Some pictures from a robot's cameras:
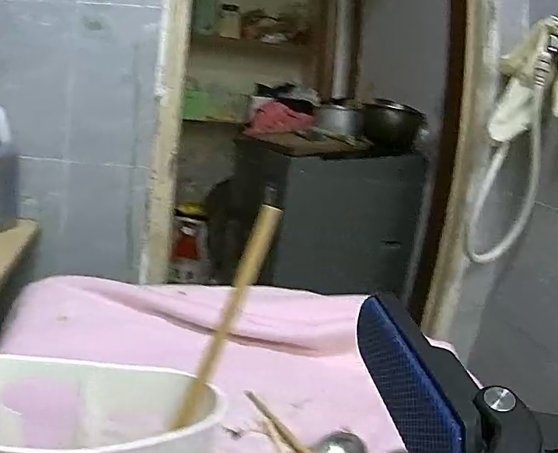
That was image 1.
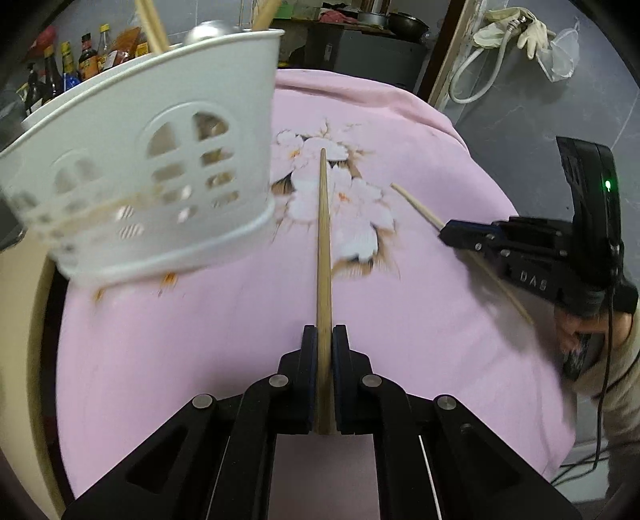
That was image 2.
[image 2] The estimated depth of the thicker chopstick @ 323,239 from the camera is 0.165 m.
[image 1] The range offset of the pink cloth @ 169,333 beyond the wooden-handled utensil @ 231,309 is 0.272 m.
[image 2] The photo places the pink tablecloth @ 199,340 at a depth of 0.122 m.
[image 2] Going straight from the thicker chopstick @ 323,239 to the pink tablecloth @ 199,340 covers 0.101 m.
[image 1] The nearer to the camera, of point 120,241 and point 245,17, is point 120,241.
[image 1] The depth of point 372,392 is 0.470 m.
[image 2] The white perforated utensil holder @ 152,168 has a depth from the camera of 0.078 m.
